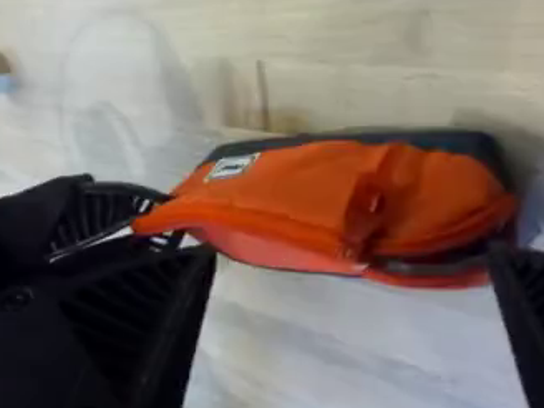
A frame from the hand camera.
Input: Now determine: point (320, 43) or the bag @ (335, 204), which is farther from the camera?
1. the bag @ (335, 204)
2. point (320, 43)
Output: 2.
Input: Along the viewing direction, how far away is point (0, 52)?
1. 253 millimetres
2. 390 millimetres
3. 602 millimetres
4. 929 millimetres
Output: 3.
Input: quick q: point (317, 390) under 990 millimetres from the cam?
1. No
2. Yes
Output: 2.
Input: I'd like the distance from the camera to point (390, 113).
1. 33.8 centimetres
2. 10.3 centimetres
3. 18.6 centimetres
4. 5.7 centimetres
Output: 1.
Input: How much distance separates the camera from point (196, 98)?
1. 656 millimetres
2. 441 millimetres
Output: 2.
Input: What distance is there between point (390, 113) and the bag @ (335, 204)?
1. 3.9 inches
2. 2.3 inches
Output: 1.
